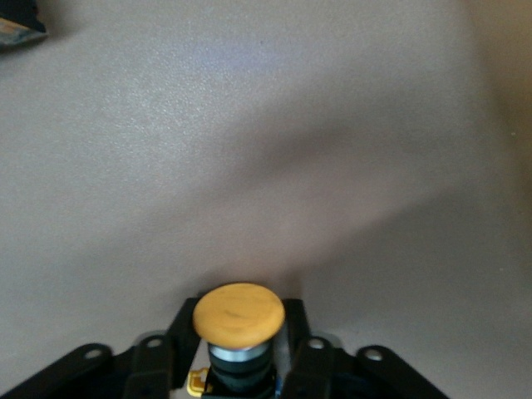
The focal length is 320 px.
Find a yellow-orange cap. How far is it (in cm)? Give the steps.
Position in the image: (241, 315)
Edge pixels: (193, 315), (283, 315)
Size in the image = 283 - 193 = 90 px
True size ≈ 3.9 cm
Distance = focal length × true size / size in the image = 320 × 3.9 / 90 = 13.9 cm
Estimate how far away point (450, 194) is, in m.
0.14
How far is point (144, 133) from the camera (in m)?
0.14
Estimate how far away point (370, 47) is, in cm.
12.6
